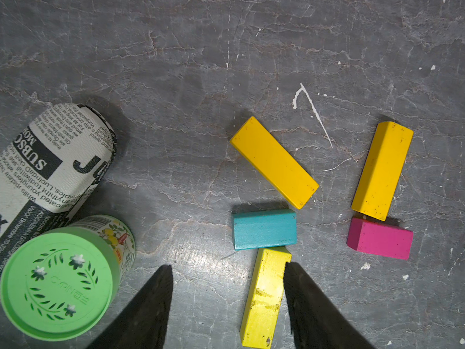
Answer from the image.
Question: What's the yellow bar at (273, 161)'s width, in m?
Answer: 0.03 m

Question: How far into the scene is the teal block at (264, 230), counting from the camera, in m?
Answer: 0.18 m

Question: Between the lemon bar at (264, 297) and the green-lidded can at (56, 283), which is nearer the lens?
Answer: the green-lidded can

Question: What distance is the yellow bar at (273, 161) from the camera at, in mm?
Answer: 184 mm

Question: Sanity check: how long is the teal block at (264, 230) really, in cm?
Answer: 6 cm

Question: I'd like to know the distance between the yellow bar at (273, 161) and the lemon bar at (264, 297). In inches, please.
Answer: 5 in

